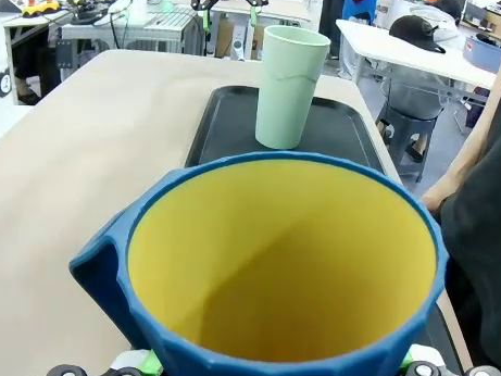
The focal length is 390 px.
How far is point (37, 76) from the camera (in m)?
1.918
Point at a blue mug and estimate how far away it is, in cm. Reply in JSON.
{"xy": [279, 276], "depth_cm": 13.8}
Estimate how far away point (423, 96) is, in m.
2.018
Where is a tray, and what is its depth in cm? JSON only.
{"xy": [337, 133], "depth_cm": 63.7}
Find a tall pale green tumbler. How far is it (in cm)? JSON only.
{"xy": [296, 51], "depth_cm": 46.0}
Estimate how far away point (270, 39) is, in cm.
46.7
